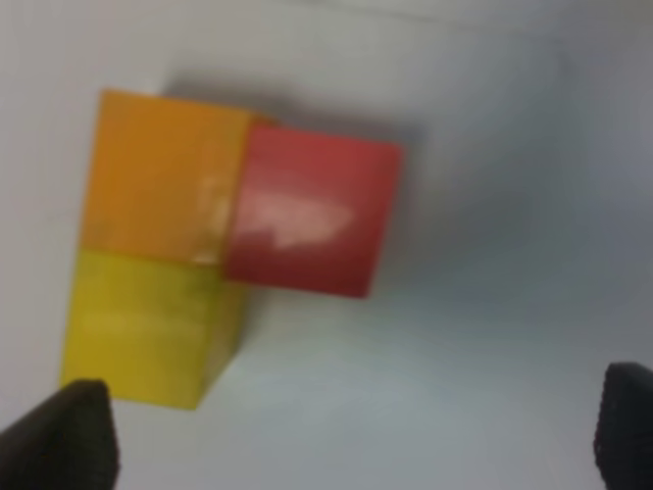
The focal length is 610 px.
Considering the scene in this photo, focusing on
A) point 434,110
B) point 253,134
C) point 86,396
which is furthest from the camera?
point 434,110

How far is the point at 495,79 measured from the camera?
0.621ft

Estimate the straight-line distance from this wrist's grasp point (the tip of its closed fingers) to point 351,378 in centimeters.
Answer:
8.8

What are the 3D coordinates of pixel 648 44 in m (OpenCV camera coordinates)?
(0.096, -0.061, 0.184)

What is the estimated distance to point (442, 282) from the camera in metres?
0.200

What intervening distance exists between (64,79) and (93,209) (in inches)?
2.73

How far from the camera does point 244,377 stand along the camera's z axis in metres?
0.208

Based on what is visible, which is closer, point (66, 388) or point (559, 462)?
point (66, 388)

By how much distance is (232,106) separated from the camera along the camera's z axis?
193mm

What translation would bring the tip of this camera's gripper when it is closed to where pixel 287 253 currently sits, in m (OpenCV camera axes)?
(-0.014, -0.029, 0.038)

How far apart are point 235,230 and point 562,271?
106 millimetres

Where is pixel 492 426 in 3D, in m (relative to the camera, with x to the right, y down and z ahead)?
(0.056, 0.059, 0.205)

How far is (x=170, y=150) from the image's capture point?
0.505ft

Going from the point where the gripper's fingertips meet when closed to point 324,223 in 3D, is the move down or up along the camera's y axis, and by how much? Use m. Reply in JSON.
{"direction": "up", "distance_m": 0.037}

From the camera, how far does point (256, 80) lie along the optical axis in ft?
0.640

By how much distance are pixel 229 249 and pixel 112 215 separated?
0.099ft

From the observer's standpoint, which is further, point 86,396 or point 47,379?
point 47,379

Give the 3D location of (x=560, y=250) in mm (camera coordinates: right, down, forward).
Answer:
(74, 1, 195)

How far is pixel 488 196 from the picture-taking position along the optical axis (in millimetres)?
195

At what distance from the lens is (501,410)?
0.204m

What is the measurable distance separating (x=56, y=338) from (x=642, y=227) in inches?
7.66

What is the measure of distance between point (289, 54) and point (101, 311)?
9.6 centimetres

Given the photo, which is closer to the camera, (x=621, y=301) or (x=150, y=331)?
(x=150, y=331)

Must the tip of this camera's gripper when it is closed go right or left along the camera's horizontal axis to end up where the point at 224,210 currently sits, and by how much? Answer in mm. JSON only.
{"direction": "left", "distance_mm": 30}

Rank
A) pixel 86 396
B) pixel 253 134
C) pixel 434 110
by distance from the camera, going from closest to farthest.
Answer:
1. pixel 86 396
2. pixel 253 134
3. pixel 434 110

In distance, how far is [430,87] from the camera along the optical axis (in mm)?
191

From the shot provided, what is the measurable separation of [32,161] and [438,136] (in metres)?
0.134
